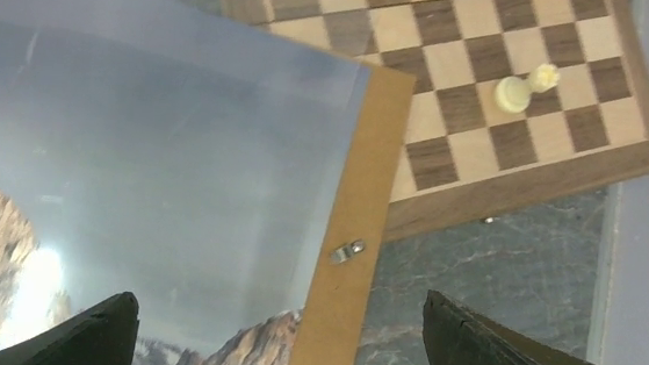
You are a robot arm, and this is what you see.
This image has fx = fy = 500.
> State whether the small metal clip at (351, 249) appears left or right of the gripper.
For alignment with the small metal clip at (351, 249), the direction of travel is right.
> Which way should the end effector shift to line up with the board at (456, 24), left or right?
The lateral correction needed for the board at (456, 24) is to the right.
> How much approach distance remains between the fingertips and the small metal clip at (351, 249) (centimeters)?
Along the tool axis, the small metal clip at (351, 249) sits beyond the tool tip by 10.0 centimeters.
